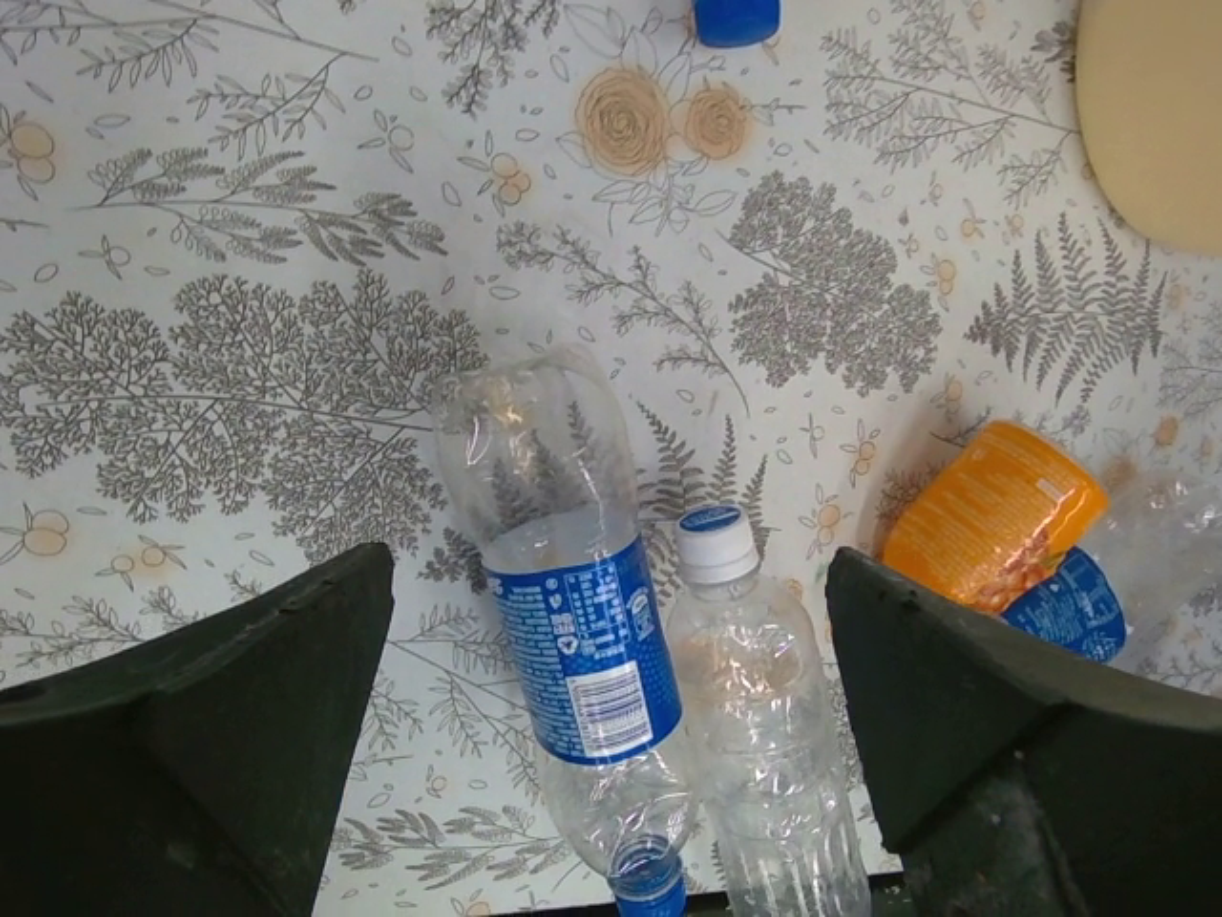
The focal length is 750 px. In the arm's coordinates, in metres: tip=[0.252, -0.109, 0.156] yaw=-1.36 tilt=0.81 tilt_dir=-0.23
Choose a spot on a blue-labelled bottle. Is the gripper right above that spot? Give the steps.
Blue-labelled bottle: at (531, 434)
Going straight down, the gripper lands at: (462, 468)
Error right in the picture ≈ 0.030 m
Error up in the picture ≈ 0.009 m
Picture right, in the arm's axes = (cos(yaw), sin(yaw)) = (cos(-1.36), sin(-1.36)) = (0.209, -0.978)
Picture up, in the arm's axes = (-sin(yaw), cos(yaw)) = (0.978, 0.209)
Move = error right × picture right + error up × picture up = 0.030 × (0.209, -0.978) + 0.009 × (0.978, 0.209) = (0.015, -0.027) m
Target = tip + move = (0.252, -0.109) + (0.015, -0.027) = (0.267, -0.136) m
Length of the move = √(0.015² + (-0.027)²) = 0.031 m
Lined up (within 0.02 m)? 0.031 ≥ 0.02, so no
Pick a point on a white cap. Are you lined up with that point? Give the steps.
White cap: at (715, 539)
Going straight down, the gripper lands at: (462, 468)
Error right in the picture ≈ 0.089 m
Error up in the picture ≈ -0.028 m
Picture right, in the arm's axes = (cos(yaw), sin(yaw)) = (cos(-1.36), sin(-1.36)) = (0.209, -0.978)
Picture up, in the arm's axes = (-sin(yaw), cos(yaw)) = (0.978, 0.209)
Move = error right × picture right + error up × picture up = 0.089 × (0.209, -0.978) + (-0.028) × (0.978, 0.209) = (-0.009, -0.093) m
Target = tip + move = (0.252, -0.109) + (-0.009, -0.093) = (0.243, -0.202) m
Length of the move = √((-0.009)² + (-0.093)²) = 0.093 m
Lined up (within 0.02 m)? 0.093 ≥ 0.02, so no
